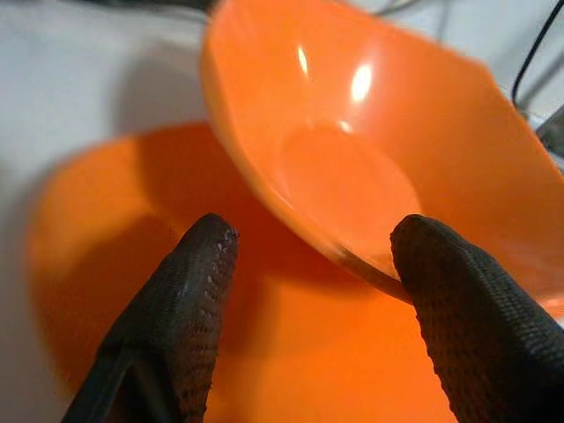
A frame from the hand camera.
How far off is the surface at (421, 296) from whoever took this picture? Answer in cm. A rough figure will do. The camera is 9 centimeters from the surface at (421, 296).
farther from camera: the surface at (225, 239) or the surface at (274, 356)? That's the surface at (274, 356).
Please give distance of the surface at (421, 296) from the surface at (274, 356). Answer in cm. A rough figure will do. Looks like 6 centimeters.
Distance between the surface at (272, 332) and the surface at (225, 239) please
Answer in cm. A rough figure will do. Close to 6 centimeters.
How far does the surface at (550, 101) lie from the point of view of this shot? Answer in cm. A rough figure will do. The depth is 53 centimeters.
Distance of the surface at (272, 332) from camera < 8 centimeters? Answer yes or no. No.
Guess how far the surface at (70, 100) is from the lens. Answer in cm. A rough figure will do. Its depth is about 20 centimeters.
Compute the depth of the surface at (354, 219) in camera coordinates. Answer in cm. A rough figure will do. Approximately 18 centimeters.
